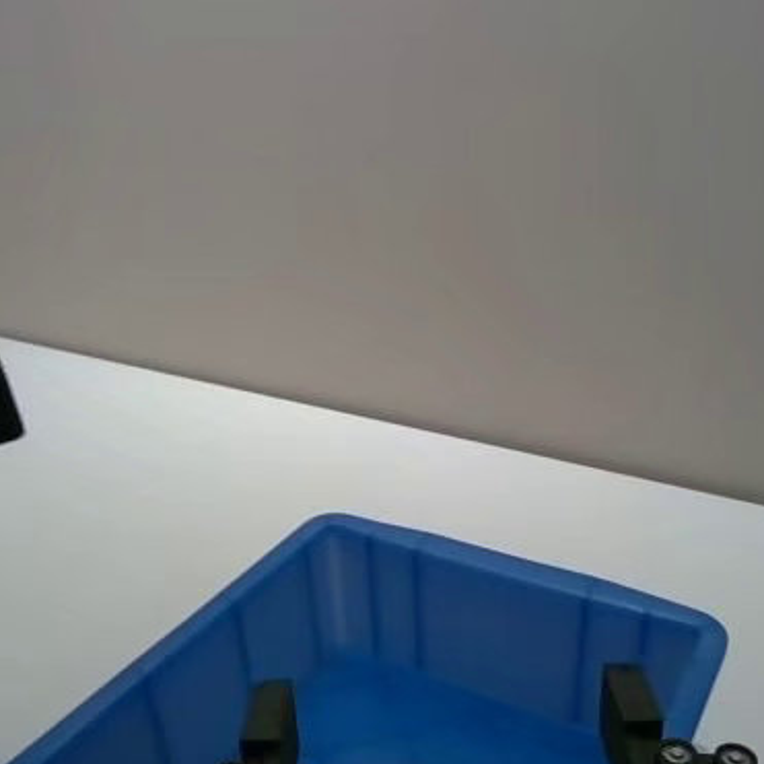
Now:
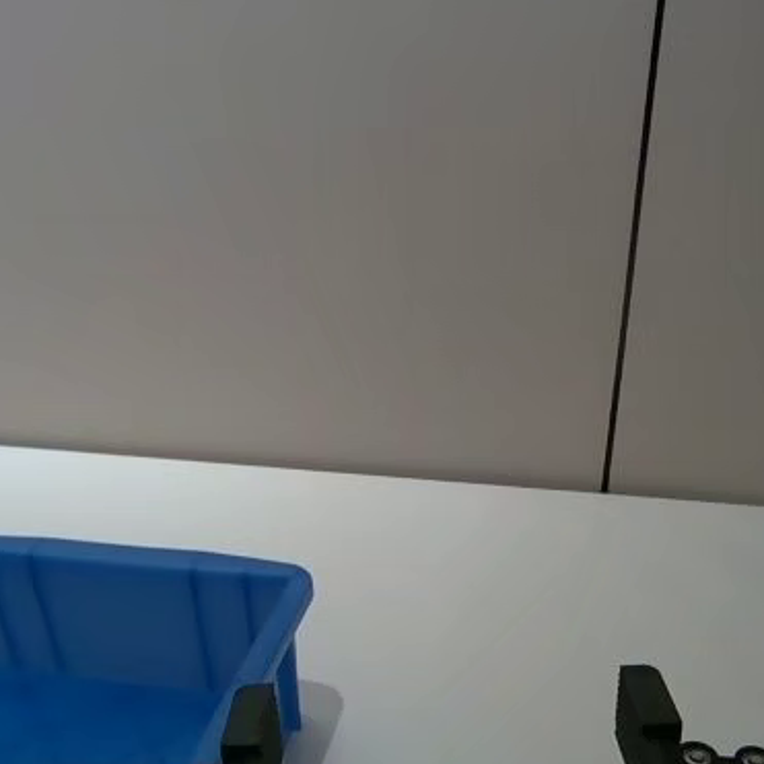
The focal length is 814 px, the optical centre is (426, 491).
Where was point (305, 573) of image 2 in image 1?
[720, 627]
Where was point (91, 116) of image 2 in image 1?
[502, 93]
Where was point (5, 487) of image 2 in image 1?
[357, 460]
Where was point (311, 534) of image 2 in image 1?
[672, 561]
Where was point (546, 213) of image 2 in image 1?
out of view
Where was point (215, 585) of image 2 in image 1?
[608, 619]
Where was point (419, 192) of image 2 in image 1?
out of view
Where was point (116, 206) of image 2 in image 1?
[509, 188]
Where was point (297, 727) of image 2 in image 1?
out of view
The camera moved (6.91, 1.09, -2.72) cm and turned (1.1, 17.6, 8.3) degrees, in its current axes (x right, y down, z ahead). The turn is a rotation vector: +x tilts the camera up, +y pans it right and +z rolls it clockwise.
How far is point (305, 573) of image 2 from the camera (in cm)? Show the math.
Match in image 1: (720, 627)
Lens distortion: small
With the camera's turn undone = (720, 627) rotated by (-1.1, -17.6, -8.3) degrees = (476, 610)
Parallax in x = 476 - 305 = 171 px
Pixels from centre = 476 - 426 = 50 px
Depth = (focal length · move right - pixels from centre · move ahead) / parallax = (814 · 6.91 - 50 · (-2.72)) / 171 = (5624.74 - (-136)) / 171 = 5760.74 / 171 = 33.7 cm
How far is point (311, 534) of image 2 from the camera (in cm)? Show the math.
Match in image 1: (672, 561)
Lens distortion: small
With the camera's turn undone = (672, 561) rotated by (-1.1, -17.6, -8.3) degrees = (424, 556)
Parallax in x = 424 - 311 = 113 px
Pixels from centre = 424 - 426 = -2 px
Depth = (focal length · move right - pixels from centre · move ahead) / parallax = (814 · 6.91 - (-2) · (-2.72)) / 113 = (5624.74 - 5.44) / 113 = 5619.3 / 113 = 49.7 cm
